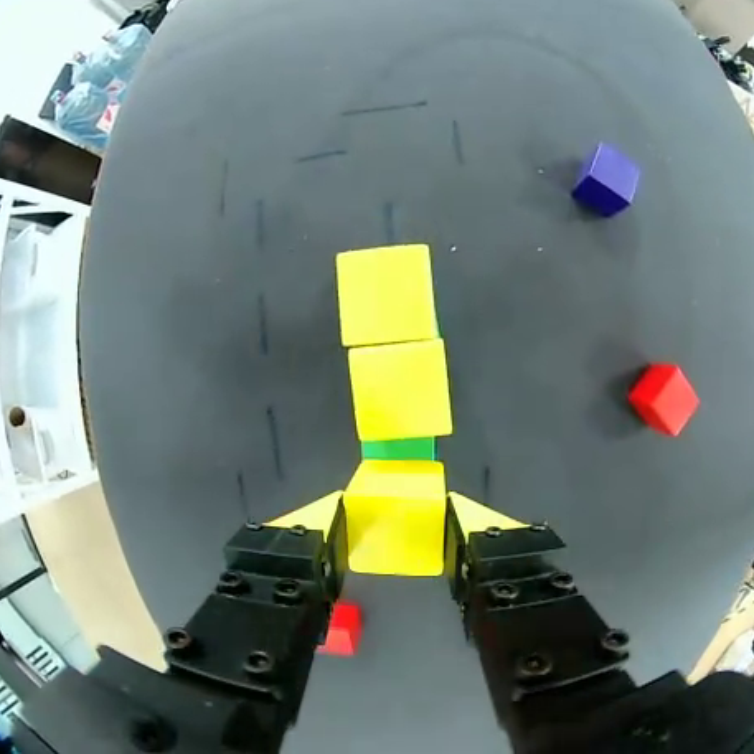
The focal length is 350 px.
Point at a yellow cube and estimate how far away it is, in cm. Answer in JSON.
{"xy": [386, 307], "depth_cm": 10.7}
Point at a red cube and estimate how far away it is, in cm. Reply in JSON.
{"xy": [662, 398], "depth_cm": 15.0}
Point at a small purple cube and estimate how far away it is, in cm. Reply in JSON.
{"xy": [606, 183], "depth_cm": 14.6}
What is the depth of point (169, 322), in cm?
21.2
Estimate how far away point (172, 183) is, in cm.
20.7
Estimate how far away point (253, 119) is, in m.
0.197
